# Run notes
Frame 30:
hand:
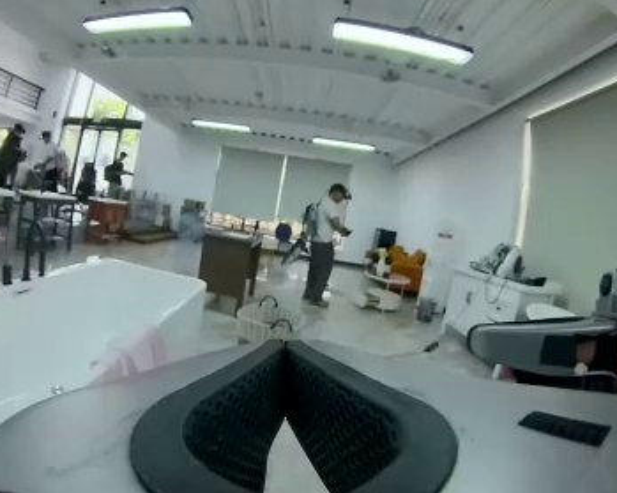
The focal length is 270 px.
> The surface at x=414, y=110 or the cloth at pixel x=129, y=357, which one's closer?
the cloth at pixel x=129, y=357
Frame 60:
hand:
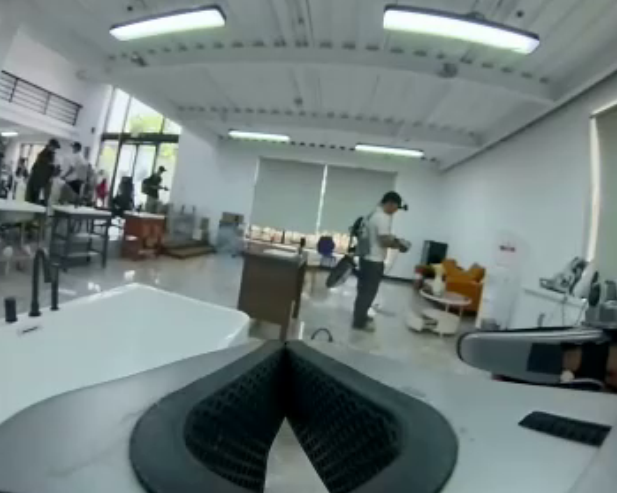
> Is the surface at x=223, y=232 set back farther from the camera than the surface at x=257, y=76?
yep
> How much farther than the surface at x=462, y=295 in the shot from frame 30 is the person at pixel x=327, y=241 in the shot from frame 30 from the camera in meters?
0.66m
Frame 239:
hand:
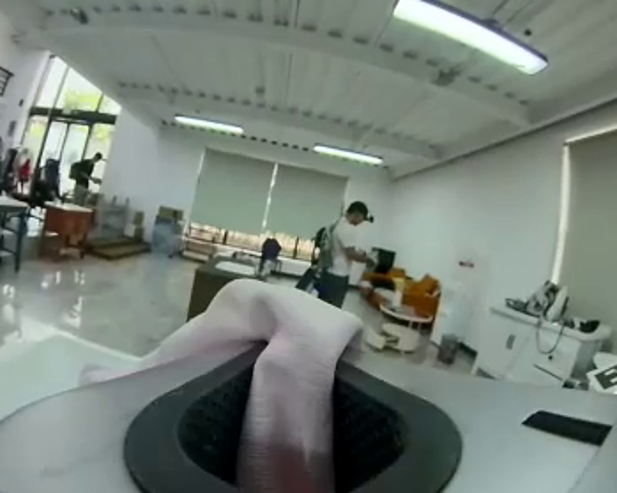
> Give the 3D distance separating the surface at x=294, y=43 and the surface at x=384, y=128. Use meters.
2.34m
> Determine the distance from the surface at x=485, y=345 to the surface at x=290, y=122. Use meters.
3.80m
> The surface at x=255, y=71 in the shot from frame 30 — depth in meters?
3.10m
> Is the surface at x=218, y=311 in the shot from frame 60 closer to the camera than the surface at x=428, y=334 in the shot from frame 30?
yep
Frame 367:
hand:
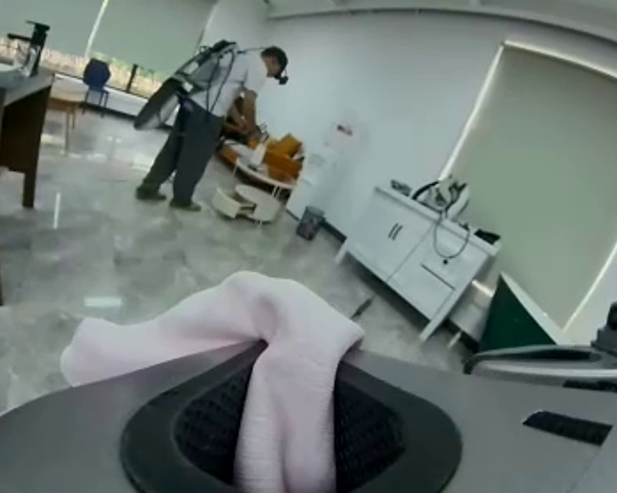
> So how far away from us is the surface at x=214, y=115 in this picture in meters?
1.60m
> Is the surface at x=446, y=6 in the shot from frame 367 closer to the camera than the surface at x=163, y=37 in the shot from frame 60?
yep
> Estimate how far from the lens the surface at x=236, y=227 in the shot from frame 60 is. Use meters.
5.55m
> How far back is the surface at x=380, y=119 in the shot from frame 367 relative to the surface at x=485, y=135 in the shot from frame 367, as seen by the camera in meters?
0.59m
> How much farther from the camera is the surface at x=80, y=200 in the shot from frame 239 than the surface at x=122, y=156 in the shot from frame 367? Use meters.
1.62m
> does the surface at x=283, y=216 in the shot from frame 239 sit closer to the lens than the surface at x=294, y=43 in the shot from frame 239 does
nope
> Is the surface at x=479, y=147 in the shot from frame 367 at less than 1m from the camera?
nope
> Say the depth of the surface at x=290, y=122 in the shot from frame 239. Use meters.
3.84m
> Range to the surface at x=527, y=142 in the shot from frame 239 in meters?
2.65m
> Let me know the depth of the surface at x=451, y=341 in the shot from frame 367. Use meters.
2.05m
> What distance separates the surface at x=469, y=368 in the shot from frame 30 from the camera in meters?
2.14m
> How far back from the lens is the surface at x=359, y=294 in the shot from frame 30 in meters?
3.52m
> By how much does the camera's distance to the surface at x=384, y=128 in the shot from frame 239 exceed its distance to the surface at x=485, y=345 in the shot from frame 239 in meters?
1.46m
